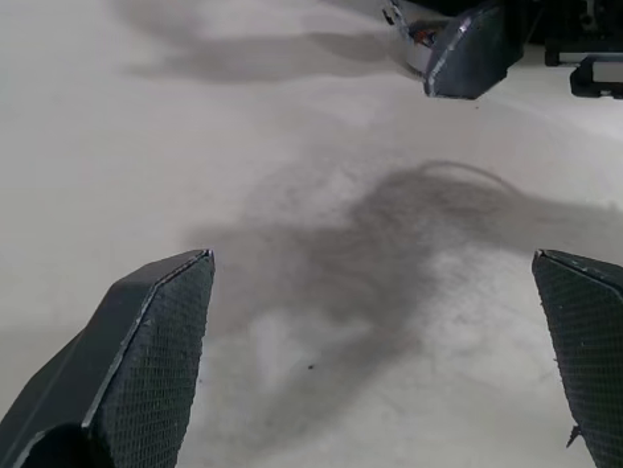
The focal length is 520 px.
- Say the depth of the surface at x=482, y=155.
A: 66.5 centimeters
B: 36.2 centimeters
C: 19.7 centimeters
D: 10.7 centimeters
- B
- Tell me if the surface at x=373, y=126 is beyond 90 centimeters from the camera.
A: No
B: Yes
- A
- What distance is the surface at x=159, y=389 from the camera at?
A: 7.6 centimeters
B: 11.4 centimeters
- A
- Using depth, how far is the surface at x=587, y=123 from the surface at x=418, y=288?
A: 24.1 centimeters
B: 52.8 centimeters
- A
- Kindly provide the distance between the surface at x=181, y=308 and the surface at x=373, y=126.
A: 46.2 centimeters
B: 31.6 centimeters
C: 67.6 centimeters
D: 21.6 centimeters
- B
